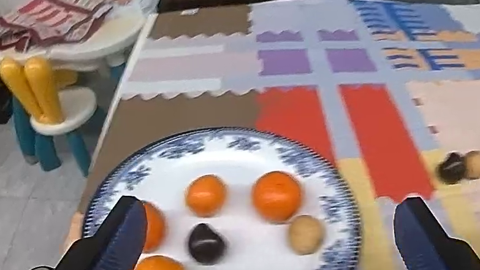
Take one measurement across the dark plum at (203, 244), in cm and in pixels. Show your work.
True size ≈ 2.8 cm
Endpoints: (190, 233), (221, 259)
Size in pixels = √((221 - 190)² + (259 - 233)²) = 40 px
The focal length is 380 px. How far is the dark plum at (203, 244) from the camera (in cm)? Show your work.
Depth = focal length · true size / size in pixels = 380 · 2.8 / 40 = 26.6 cm
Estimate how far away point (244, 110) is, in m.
0.411
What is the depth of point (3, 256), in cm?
95.5
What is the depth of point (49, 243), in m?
1.028
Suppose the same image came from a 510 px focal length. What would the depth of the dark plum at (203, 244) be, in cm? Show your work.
Depth = focal length · true size / size in pixels = 510 · 2.8 / 40 = 35.7 cm
